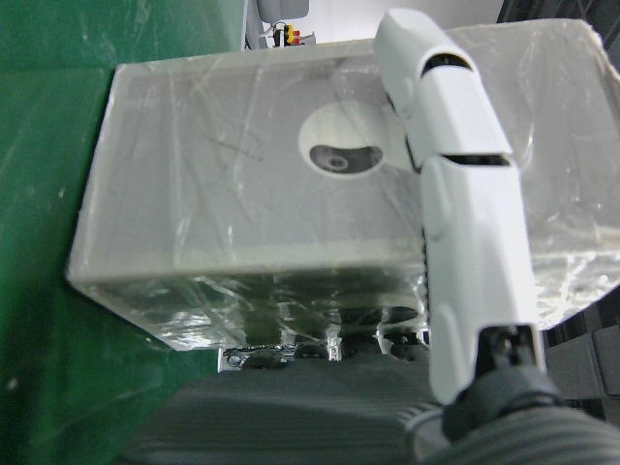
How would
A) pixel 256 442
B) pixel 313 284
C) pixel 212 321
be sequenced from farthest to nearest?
pixel 212 321 → pixel 313 284 → pixel 256 442

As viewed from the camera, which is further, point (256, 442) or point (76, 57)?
point (76, 57)

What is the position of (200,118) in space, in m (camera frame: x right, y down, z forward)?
(-0.028, -0.029, 0.112)

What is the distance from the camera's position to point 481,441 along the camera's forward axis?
62 mm

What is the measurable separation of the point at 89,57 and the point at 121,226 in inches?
1.95

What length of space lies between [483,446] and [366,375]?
36 millimetres

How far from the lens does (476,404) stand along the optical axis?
67mm

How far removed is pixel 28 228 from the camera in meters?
0.09

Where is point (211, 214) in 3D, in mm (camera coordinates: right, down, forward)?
(-22, -5, 98)

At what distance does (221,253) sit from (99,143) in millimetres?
46

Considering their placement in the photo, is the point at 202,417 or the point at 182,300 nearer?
the point at 202,417

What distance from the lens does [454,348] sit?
7.2 cm

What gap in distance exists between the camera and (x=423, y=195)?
0.09 meters

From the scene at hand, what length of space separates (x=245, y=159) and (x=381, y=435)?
0.213 ft

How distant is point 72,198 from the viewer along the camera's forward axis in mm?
105

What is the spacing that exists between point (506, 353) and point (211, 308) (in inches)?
2.92

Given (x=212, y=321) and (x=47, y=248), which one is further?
(x=212, y=321)

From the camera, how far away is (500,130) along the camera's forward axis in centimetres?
8.4

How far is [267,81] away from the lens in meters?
0.12

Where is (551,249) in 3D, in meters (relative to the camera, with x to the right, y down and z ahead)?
(0.050, 0.003, 0.094)

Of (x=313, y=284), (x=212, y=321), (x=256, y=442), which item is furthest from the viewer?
(x=212, y=321)

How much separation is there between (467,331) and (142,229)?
0.227 feet

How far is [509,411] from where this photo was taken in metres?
0.06
